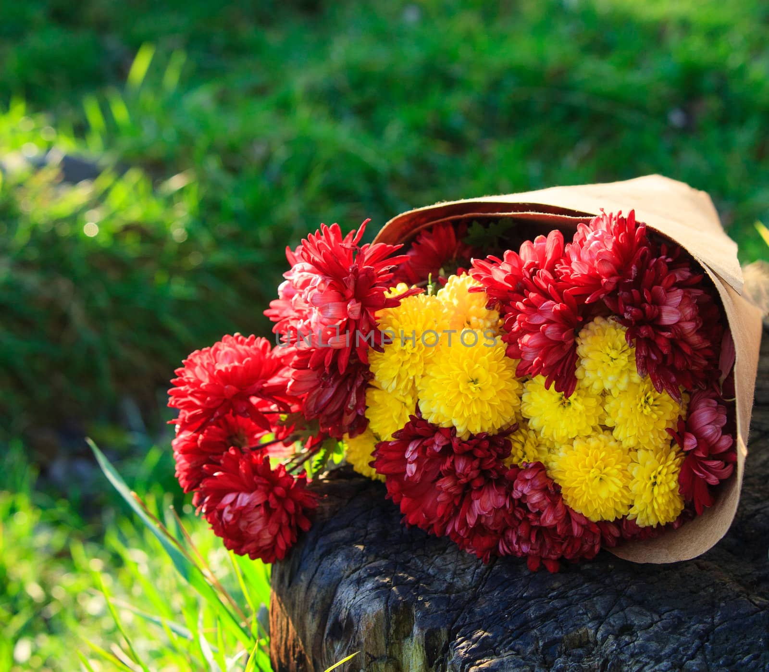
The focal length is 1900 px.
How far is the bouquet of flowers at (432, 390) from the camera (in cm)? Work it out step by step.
Endpoints: (168, 393), (759, 360)
Physical span ~ 26.7 cm
Span in the image = sqrt((759 - 168)**2 + (393 - 360)**2) = 592 px
Distance = focal length * physical span / span in the image = 1900 * 26.7 / 592 = 85.7 cm
